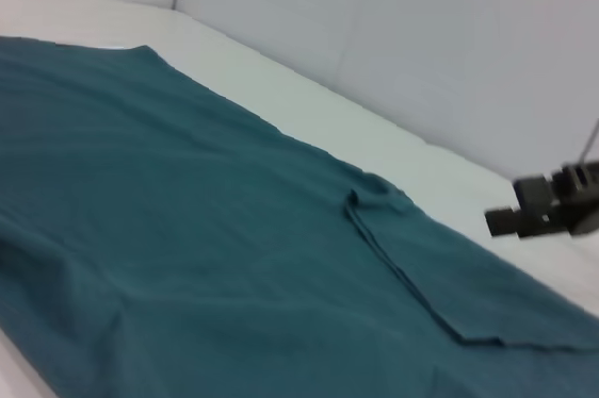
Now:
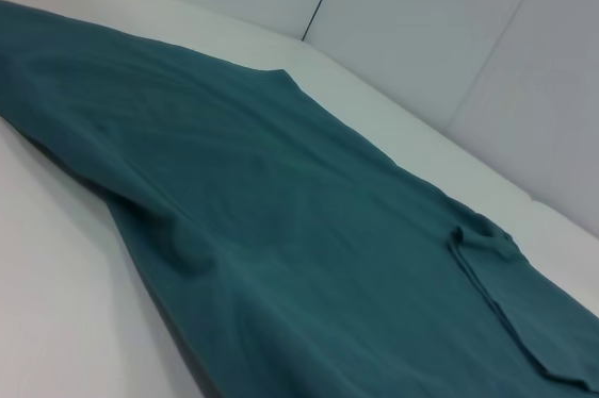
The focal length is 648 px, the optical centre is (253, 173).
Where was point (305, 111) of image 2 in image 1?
[178, 89]
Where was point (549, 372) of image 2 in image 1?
[464, 338]
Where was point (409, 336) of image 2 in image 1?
[311, 335]
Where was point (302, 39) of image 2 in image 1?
[171, 8]
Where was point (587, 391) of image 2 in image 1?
[503, 346]
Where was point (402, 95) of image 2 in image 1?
[282, 53]
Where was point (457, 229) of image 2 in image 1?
[352, 192]
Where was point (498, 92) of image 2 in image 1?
[375, 36]
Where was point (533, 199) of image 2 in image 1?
[425, 140]
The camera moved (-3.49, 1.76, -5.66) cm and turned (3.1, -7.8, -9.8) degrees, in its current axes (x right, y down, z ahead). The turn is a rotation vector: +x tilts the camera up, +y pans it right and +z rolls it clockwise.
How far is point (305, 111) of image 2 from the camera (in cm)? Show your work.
Match in image 1: (178, 89)
Lens distortion: small
Corrected for the turn = (178, 89) rotated by (-3.1, 7.8, 9.8) degrees = (279, 121)
Disparity in x = 279 - 305 = -26 px
Pixels from centre = 279 - 253 = 26 px
Depth = (focal length * move right - pixels from centre * move ahead) / disparity = (648 * (-3.49) - 26 * (-5.66)) / (-26) = (-2261.52 - (-147.16)) / (-26) = -2114.36 / (-26) = 81.3 cm
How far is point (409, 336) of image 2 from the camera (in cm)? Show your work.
Match in image 1: (311, 335)
Lens distortion: small
Corrected for the turn = (311, 335) rotated by (-3.1, 7.8, 9.8) degrees = (370, 392)
Disparity in y = 392 - 336 = 56 px
Pixels from centre = 392 - 173 = 219 px
Depth = (focal length * move down - pixels from centre * move ahead) / disparity = (648 * 1.76 - 219 * (-5.66)) / 56 = (1140.48 - (-1239.54)) / 56 = 2380.02 / 56 = 42.5 cm
